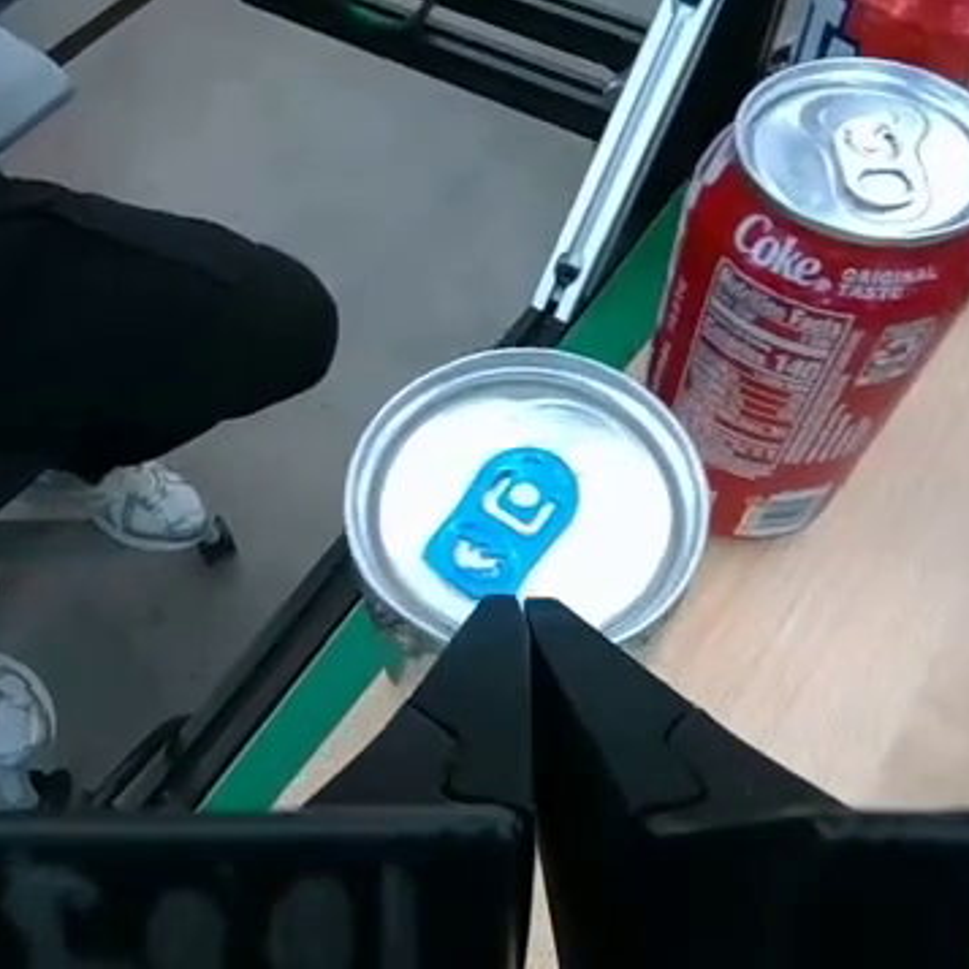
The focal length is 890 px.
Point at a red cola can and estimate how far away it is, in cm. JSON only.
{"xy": [848, 191], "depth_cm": 16.8}
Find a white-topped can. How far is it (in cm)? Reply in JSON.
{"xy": [527, 495], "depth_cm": 13.2}
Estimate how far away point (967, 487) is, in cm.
27.1
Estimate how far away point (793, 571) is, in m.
0.259
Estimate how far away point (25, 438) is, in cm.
72.0
